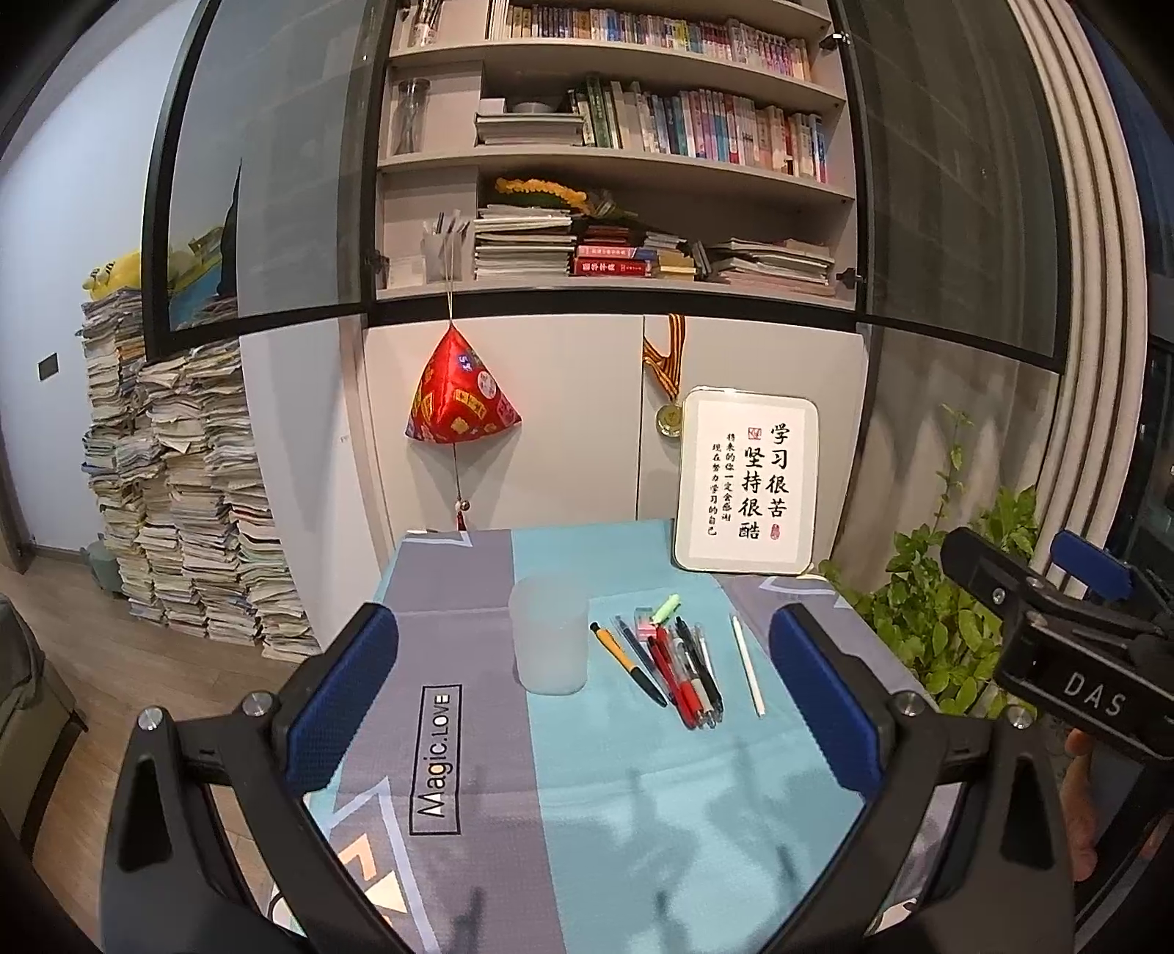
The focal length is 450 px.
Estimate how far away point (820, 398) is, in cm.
88.6
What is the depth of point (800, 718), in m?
0.34
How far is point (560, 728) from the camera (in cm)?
35.0
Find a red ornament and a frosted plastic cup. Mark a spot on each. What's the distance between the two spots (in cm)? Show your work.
Red ornament: pixel (458, 402), depth ≈ 66.2 cm
Frosted plastic cup: pixel (548, 607), depth ≈ 40.3 cm
Gap in the image plane ≈ 28.6 cm
Depth gap = 66.2 − 40.3 = 25.9 cm
Total distance = √(gap in the image plane² + depth gap²) = √(28.6² + 25.9²) = 38.6 cm
